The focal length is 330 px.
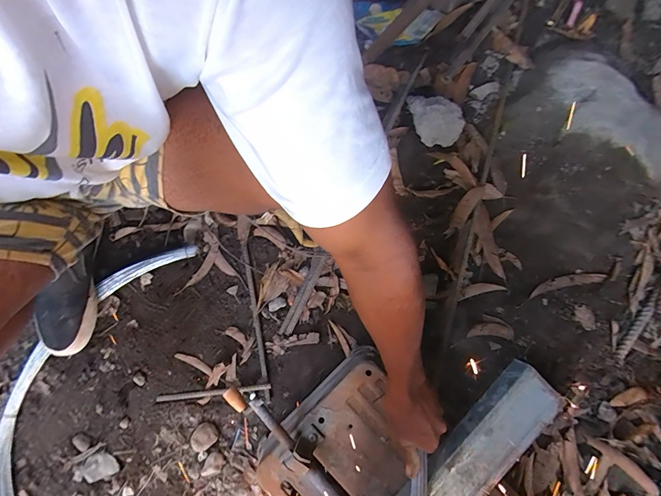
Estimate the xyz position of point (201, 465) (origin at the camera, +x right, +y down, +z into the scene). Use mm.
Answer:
(-228, 385, 584)

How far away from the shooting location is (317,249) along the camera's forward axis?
0.638 meters

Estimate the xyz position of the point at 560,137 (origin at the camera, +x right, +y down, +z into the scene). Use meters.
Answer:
(0.433, -0.208, 0.619)

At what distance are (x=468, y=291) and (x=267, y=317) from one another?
386 millimetres

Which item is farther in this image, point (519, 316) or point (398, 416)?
point (519, 316)

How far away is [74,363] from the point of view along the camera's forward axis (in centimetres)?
60.4

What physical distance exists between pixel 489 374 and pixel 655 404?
0.942ft

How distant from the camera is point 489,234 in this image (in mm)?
641

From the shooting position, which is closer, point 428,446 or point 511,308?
point 428,446

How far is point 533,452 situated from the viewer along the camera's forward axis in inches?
23.00

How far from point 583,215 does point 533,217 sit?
0.084 metres

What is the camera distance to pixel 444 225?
65.2 cm

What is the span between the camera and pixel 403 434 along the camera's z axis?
0.453m

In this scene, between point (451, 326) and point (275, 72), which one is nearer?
point (275, 72)

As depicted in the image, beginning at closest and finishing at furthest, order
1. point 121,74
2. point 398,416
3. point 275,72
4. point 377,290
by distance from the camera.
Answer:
point 275,72 → point 121,74 → point 377,290 → point 398,416

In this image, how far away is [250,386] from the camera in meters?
0.596

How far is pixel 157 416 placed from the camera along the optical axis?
1.961 feet

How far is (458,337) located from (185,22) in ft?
2.018

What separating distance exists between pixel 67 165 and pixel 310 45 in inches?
10.85

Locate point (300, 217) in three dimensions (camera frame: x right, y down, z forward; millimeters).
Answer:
(-22, -23, 247)

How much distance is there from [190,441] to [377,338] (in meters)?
0.429

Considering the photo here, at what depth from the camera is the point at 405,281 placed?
0.301 meters

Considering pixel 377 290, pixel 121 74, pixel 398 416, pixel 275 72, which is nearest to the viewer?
pixel 275 72
